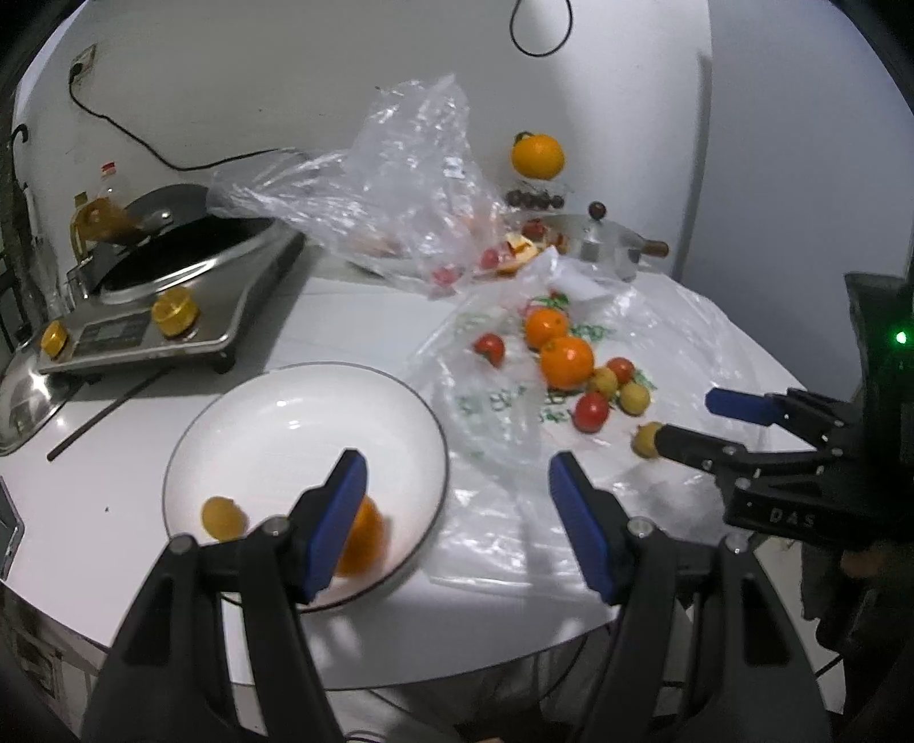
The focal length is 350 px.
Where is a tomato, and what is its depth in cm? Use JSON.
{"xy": [592, 411], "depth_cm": 23.0}
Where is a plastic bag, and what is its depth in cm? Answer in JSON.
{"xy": [404, 204], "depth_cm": 36.7}
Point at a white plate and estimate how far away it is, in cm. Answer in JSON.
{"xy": [271, 439], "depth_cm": 21.6}
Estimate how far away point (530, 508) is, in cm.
18.9
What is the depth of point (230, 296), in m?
0.240
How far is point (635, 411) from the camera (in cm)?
24.7
